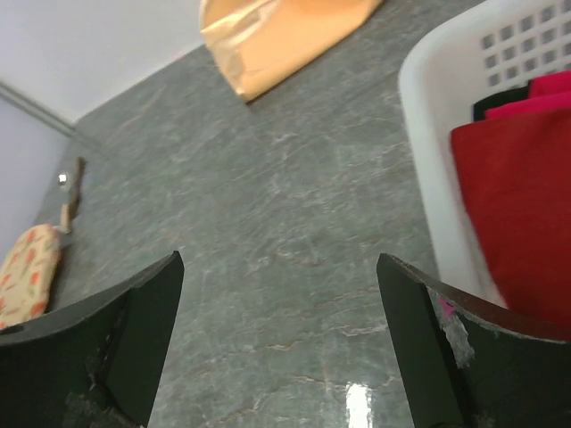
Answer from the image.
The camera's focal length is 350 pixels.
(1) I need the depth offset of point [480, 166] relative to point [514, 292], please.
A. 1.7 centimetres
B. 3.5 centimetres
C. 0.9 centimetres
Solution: B
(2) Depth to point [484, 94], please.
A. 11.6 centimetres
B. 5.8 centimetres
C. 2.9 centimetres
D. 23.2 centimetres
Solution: D
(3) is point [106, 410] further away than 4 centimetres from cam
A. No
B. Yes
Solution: B
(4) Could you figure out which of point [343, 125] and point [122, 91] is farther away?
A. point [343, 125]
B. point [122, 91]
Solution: B
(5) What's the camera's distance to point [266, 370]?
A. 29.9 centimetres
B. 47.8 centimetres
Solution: A
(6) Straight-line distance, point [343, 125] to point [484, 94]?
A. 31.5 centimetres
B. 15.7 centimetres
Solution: B
